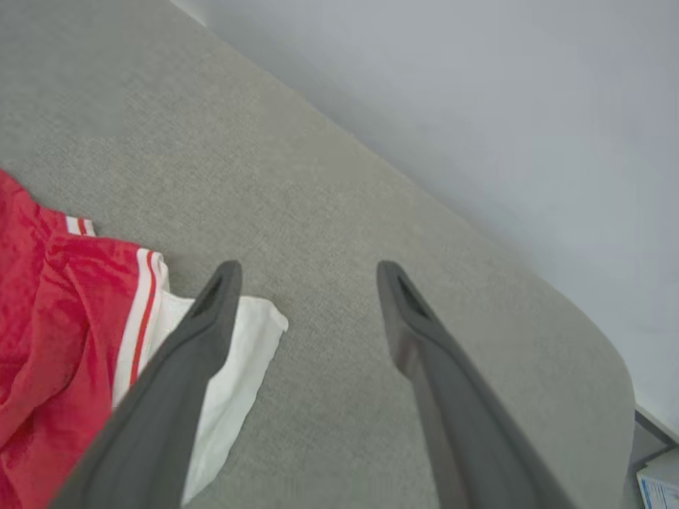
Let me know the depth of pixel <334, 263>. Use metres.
0.274 m
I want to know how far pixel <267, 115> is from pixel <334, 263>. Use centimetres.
14.7 cm
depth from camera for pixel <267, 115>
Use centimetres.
30.1 cm
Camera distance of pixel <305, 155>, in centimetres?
30.1 cm
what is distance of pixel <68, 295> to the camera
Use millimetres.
191 mm
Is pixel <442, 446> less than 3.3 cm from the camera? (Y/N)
N
